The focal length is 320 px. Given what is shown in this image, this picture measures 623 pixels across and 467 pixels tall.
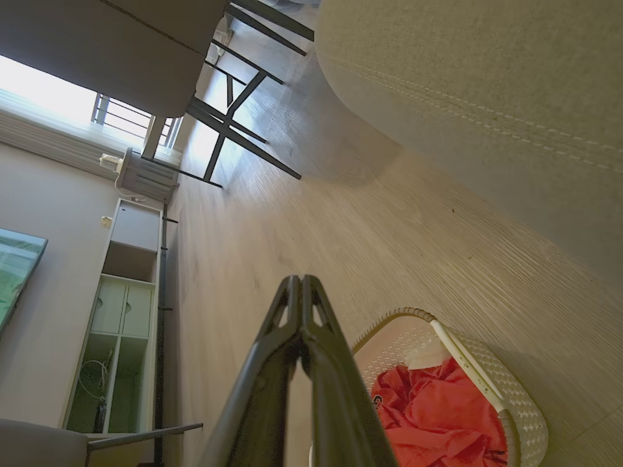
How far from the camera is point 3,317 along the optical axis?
170.2cm

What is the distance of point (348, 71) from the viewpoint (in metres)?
0.362

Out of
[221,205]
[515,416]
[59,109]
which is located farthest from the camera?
[59,109]

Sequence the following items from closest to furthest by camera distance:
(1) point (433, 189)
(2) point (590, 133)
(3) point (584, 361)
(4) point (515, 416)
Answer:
1. (2) point (590, 133)
2. (4) point (515, 416)
3. (3) point (584, 361)
4. (1) point (433, 189)

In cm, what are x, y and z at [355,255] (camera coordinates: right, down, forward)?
(10.8, 5.5, 78.7)

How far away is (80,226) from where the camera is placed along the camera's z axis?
2736 mm

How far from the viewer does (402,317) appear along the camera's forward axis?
16.81 inches

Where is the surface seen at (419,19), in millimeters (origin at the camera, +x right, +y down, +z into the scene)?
(83, -164, 244)

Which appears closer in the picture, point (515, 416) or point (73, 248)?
point (515, 416)

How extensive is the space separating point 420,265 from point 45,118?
4.091m

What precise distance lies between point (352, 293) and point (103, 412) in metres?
1.487

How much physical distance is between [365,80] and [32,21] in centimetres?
77.6

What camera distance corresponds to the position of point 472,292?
0.526 metres

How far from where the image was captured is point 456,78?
0.698 feet

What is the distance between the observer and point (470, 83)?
0.664 ft

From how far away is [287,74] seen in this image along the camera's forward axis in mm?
1571

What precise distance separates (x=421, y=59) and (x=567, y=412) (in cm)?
44.1

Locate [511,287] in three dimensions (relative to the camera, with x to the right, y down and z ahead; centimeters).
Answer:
(29.5, 7.9, 48.1)

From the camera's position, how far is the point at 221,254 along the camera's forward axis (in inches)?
64.96

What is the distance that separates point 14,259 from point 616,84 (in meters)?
2.868

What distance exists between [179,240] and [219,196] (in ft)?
2.937

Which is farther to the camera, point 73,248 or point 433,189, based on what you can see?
point 73,248

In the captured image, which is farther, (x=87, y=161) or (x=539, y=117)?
(x=87, y=161)
